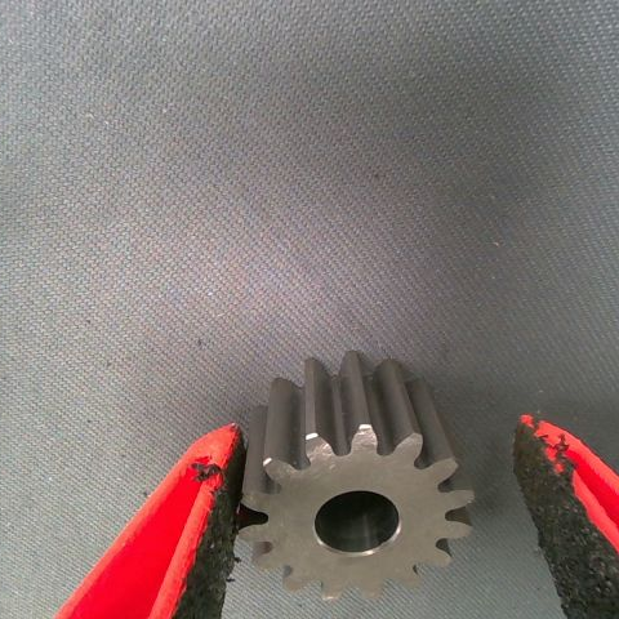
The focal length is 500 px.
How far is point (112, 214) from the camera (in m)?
0.089
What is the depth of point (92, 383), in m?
0.103
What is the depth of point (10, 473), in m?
0.111
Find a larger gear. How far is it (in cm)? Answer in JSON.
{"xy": [352, 464], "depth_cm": 7.8}
